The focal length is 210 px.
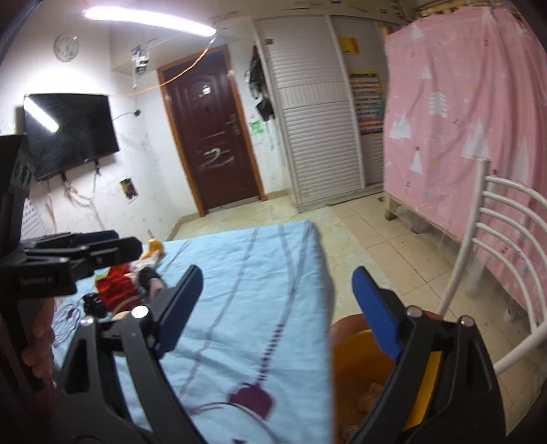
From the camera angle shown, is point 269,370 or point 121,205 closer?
point 269,370

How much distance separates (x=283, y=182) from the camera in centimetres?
257.9

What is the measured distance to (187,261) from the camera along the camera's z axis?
35.4 cm

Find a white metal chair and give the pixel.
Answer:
(466,251)

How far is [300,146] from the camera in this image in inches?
71.93

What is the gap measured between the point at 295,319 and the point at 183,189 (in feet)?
8.427

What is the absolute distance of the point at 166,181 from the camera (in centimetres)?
235.0

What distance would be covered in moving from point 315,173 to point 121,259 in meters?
1.942

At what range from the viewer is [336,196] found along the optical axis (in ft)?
6.776

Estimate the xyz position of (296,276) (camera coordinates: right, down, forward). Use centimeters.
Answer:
(2.5, 8.0, 26.6)

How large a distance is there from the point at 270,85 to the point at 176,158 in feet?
4.663

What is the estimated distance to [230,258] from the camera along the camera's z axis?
0.336m

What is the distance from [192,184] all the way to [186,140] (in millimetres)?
553

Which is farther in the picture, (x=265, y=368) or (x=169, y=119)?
(x=169, y=119)

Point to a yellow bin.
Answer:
(362, 369)

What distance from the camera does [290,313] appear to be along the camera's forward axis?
217 mm

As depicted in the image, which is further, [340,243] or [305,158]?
[305,158]

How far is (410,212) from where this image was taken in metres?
1.385

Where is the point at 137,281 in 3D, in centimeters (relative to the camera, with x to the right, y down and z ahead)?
(-22.8, 10.9, 27.6)
